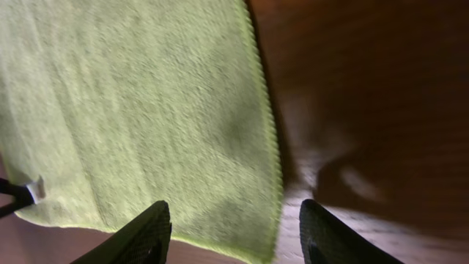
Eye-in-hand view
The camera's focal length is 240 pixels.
- Tell me how the hand must move, in its own frame, to be at the green cloth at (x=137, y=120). (in centimetres)
- Roughly 5.9 cm to the left, 1.6 cm up and 6.4 cm forward.
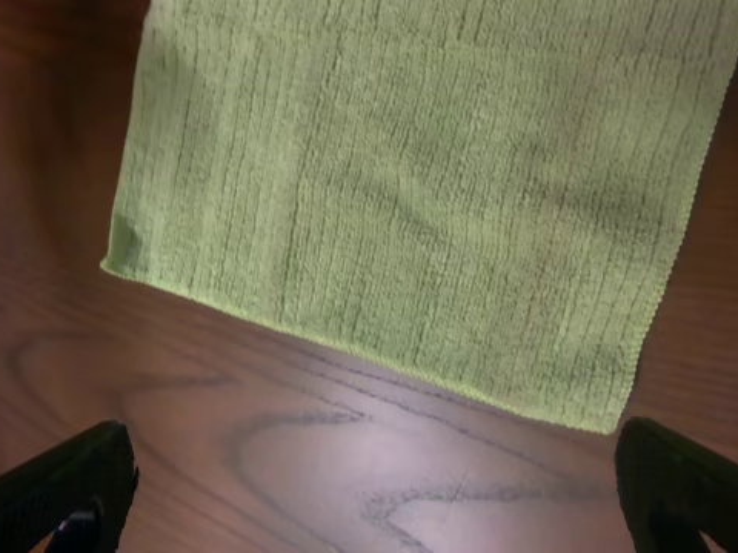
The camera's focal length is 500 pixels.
- Tell me how the hand must move, in its own frame, to be at the green cloth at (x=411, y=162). (in centimetres)
- Roughly 2.0 cm to the right, 2.1 cm up and 16.9 cm forward.
